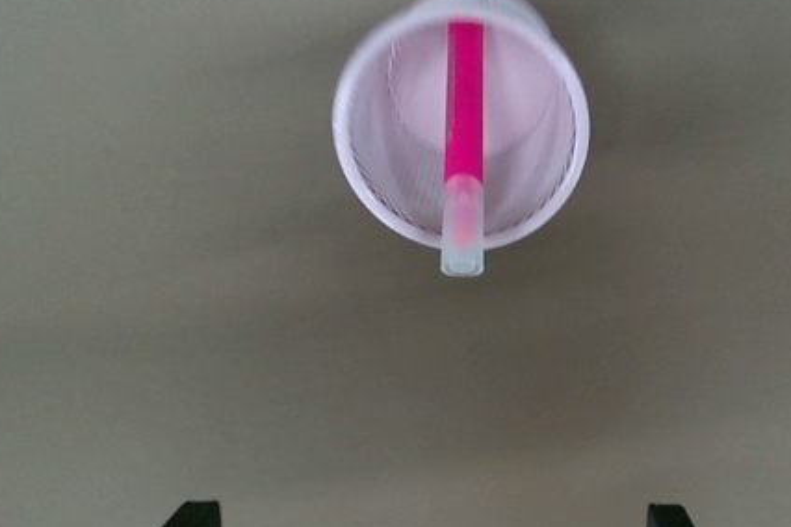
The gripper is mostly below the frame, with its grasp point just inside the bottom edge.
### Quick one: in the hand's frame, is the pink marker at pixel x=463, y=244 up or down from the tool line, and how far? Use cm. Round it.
up 5 centimetres

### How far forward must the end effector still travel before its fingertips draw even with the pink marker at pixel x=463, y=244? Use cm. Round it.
10 centimetres

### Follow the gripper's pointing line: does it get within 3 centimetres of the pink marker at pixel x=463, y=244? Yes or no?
no

